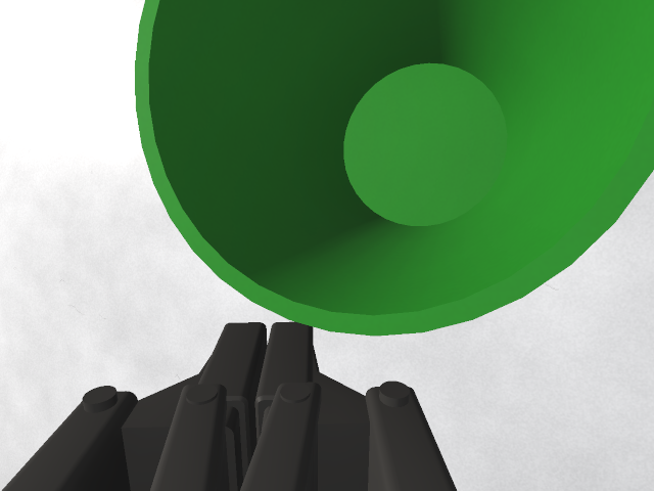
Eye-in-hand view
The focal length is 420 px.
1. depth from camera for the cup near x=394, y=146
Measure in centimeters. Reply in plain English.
Estimated at 13 cm.
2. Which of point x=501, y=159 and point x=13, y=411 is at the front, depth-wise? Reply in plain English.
Point x=501, y=159, I think.
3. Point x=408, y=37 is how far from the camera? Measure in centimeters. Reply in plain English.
11 cm or so.
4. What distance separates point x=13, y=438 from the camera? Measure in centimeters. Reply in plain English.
20 cm from the camera.
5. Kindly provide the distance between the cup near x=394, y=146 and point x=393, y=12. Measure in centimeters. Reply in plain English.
Approximately 4 cm.
